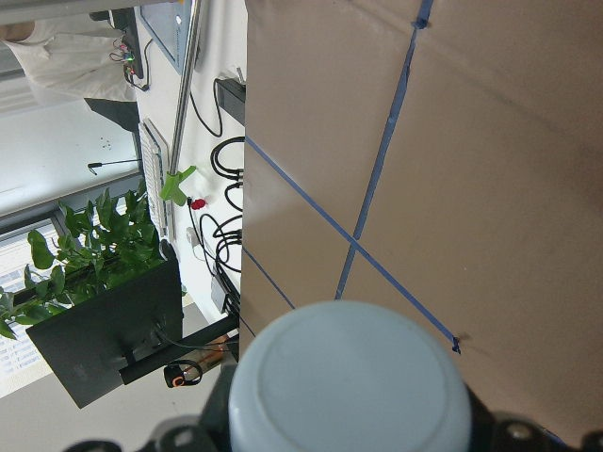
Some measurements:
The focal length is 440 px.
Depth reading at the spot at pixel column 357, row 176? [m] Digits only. 0.466
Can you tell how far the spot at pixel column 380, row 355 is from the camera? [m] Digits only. 0.124
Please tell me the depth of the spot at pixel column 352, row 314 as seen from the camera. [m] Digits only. 0.138
